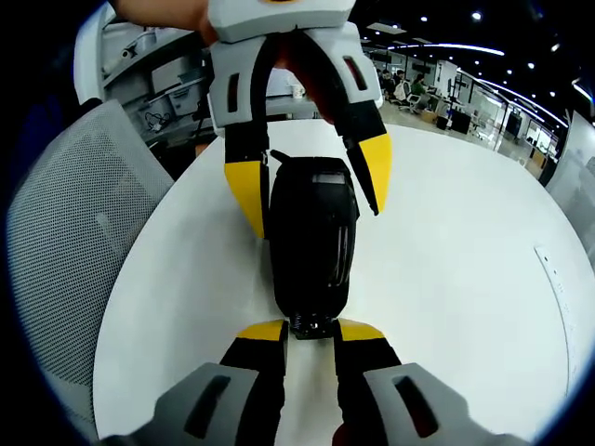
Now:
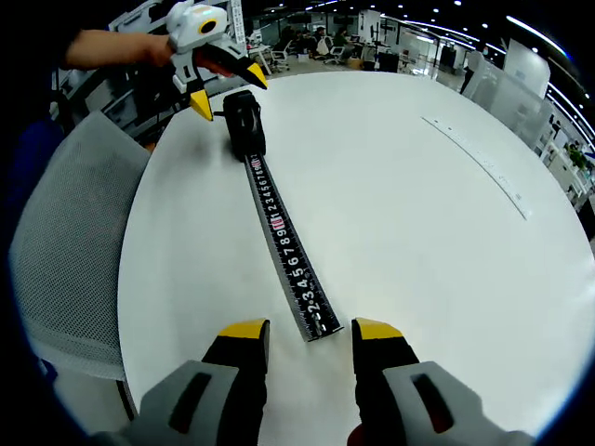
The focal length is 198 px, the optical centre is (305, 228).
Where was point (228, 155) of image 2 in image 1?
[270, 274]
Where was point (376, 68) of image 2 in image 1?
[448, 126]
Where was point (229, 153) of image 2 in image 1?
[272, 270]
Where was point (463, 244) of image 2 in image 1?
out of view
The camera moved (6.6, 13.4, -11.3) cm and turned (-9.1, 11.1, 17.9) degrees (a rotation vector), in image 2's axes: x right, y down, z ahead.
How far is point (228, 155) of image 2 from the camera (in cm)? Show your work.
In image 1: (270, 274)
Lens distortion: too large to triangulate
Depth by eye ~ 26.5 cm
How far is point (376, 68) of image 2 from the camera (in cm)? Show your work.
In image 1: (448, 126)
Lens distortion: too large to triangulate
Depth by eye ~ 325.2 cm
